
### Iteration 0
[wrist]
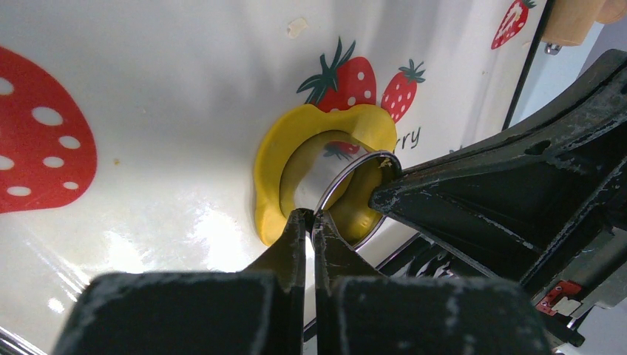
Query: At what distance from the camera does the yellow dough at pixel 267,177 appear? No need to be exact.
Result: 15 centimetres or so.
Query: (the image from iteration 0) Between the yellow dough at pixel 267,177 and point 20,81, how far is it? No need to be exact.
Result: Approximately 9 centimetres.

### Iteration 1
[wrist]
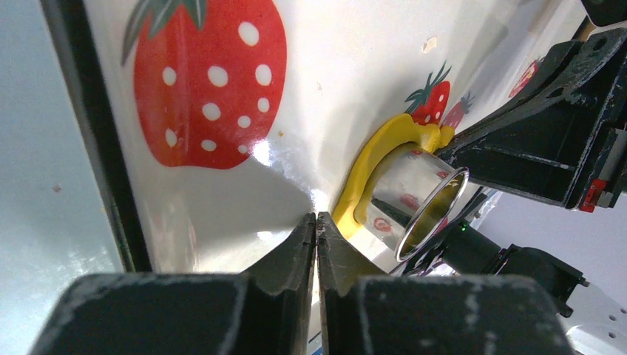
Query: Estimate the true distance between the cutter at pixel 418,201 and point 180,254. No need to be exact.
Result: ~10 centimetres

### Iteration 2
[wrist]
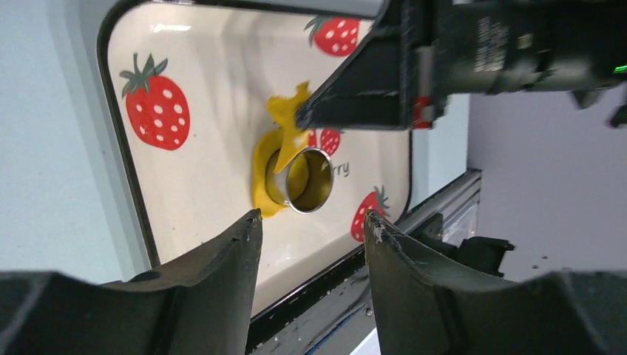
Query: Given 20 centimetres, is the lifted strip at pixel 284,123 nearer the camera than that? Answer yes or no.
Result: No
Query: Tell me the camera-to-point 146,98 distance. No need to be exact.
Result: Looks like 21 centimetres.
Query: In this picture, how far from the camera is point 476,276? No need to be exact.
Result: About 8 centimetres from the camera.

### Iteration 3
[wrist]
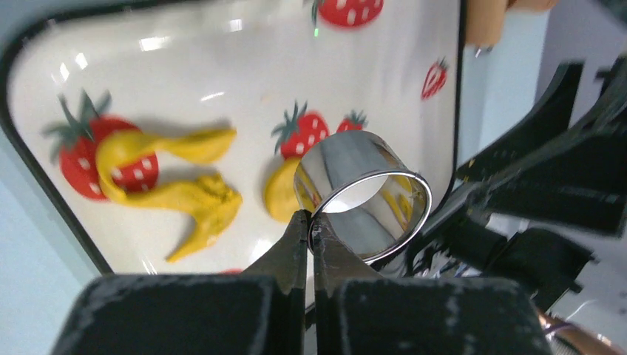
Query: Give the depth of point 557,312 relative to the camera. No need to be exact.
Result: It's roughly 34 centimetres from the lens.
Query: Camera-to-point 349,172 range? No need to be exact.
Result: It's 13 centimetres away.
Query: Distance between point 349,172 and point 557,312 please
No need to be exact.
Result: Around 36 centimetres, point to point.
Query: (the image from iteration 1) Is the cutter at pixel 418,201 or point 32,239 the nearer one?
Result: Point 32,239 is closest.
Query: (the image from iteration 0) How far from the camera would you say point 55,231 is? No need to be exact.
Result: Depth: 10 centimetres.
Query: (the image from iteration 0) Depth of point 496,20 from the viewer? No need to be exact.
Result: Depth: 22 centimetres.
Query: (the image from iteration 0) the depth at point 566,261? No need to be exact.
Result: Roughly 13 centimetres.
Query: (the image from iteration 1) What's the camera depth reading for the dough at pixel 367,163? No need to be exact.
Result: The dough at pixel 367,163 sits about 16 centimetres away.
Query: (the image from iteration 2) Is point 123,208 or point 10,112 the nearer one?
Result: I'd say point 10,112.
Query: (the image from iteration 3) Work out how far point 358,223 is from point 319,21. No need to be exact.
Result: 15 centimetres
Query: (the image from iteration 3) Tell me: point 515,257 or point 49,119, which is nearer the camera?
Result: That's point 49,119.
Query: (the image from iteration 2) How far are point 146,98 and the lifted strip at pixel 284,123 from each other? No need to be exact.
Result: Around 10 centimetres, point to point.
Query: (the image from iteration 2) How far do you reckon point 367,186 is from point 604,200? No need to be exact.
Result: It's about 49 centimetres.
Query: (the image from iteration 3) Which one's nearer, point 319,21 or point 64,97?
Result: Point 64,97 is in front.
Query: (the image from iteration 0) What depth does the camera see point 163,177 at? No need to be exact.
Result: Somewhere near 12 centimetres.
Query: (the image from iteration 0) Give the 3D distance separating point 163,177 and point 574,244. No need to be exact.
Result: Around 16 centimetres.
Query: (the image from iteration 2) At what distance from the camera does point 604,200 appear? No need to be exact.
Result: About 57 centimetres.
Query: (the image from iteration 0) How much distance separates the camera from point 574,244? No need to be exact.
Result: The depth is 13 centimetres.
